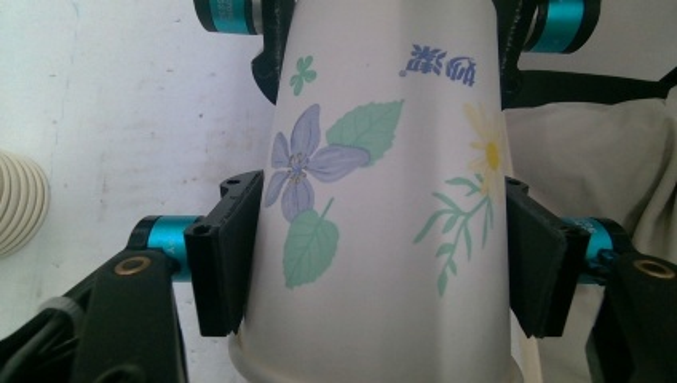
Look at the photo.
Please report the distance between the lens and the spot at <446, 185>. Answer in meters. 0.057 m
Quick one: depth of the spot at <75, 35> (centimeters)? 26.1 cm
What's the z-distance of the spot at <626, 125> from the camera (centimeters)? 35.8 cm
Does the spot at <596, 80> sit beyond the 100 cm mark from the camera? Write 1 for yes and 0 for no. 0
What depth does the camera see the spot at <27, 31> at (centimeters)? 26.3 cm
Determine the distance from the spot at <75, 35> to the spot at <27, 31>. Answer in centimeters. 3.8 cm
